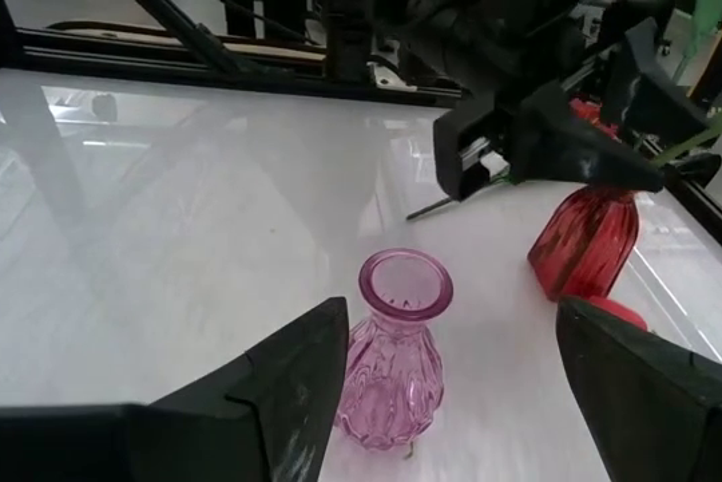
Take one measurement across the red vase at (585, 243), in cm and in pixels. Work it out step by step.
Actual span ~ 6.0 cm
Edge pixels: (547, 222), (623, 263)
Span in the image = sqrt((623 - 547)**2 + (263 - 222)**2) = 86 px
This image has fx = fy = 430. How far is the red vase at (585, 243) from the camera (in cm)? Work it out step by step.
Depth = focal length * actual span / span in the image = 430 * 6.0 / 86 = 30.0 cm
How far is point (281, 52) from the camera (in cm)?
56.6
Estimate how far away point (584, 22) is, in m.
0.253
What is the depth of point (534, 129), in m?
0.231
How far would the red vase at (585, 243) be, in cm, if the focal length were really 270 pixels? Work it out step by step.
Depth = focal length * actual span / span in the image = 270 * 6.0 / 86 = 18.8 cm
